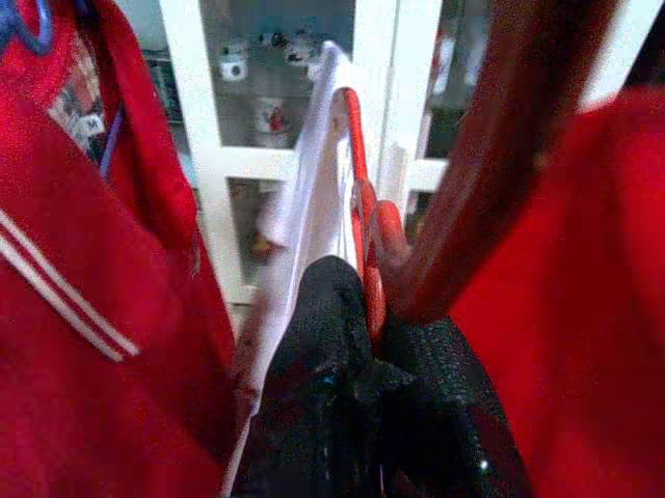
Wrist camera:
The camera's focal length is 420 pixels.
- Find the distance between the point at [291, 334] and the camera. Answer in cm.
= 6.8
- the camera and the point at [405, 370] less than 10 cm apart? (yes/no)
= Yes.
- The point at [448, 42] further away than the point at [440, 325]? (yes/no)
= Yes.
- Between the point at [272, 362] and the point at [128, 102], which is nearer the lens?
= point at [272, 362]
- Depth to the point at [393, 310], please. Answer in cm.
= 6.2
